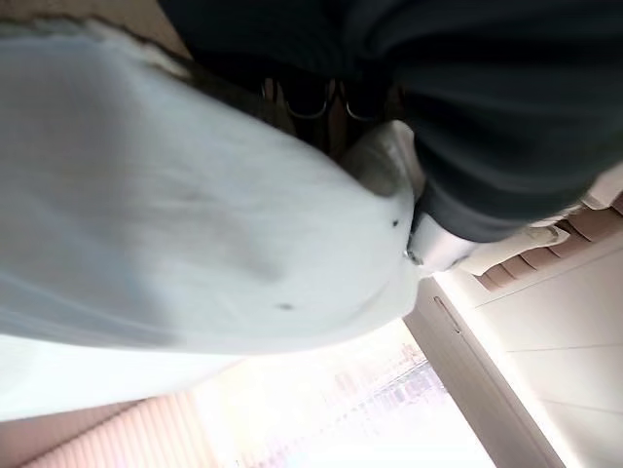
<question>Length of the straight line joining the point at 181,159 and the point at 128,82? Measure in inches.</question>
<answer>About 0.9 inches</answer>
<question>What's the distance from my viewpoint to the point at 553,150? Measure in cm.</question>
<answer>About 7.0 centimetres</answer>
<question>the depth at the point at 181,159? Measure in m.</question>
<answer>About 0.098 metres</answer>
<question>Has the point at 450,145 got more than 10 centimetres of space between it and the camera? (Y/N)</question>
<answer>N</answer>
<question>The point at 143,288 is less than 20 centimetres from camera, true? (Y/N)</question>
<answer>Y</answer>
